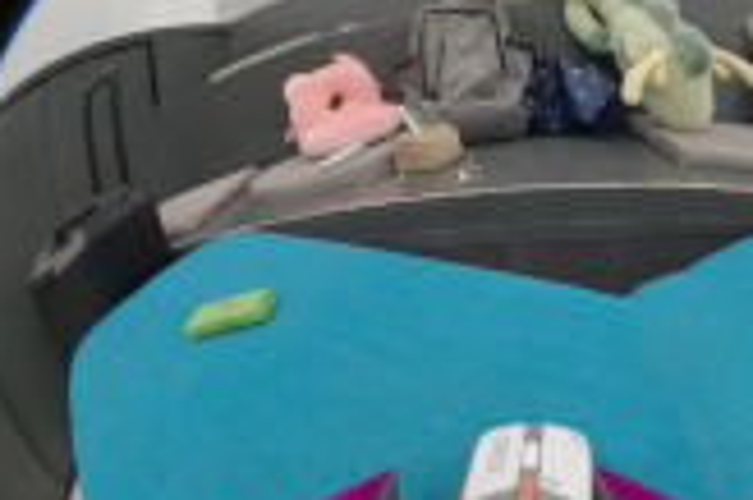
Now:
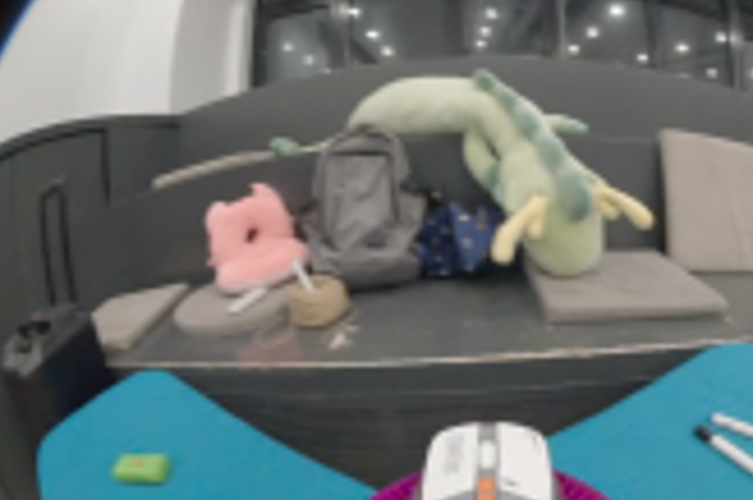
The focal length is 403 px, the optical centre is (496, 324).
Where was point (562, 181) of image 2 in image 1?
[679, 37]
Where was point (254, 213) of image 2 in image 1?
[339, 78]
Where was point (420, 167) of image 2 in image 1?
[519, 30]
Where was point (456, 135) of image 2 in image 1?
[556, 1]
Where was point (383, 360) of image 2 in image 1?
[525, 185]
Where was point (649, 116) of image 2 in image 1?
[724, 11]
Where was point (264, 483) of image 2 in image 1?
[426, 291]
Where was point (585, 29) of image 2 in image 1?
out of view
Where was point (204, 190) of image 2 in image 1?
[274, 70]
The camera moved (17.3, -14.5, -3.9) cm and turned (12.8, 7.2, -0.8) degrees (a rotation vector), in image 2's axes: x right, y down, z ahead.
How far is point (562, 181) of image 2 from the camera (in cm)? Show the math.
In image 1: (679, 37)
Lens distortion: too large to triangulate
Depth by eye: about 84.8 cm
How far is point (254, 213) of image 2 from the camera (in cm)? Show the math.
In image 1: (339, 78)
Lens distortion: too large to triangulate
Depth by eye: about 100.7 cm
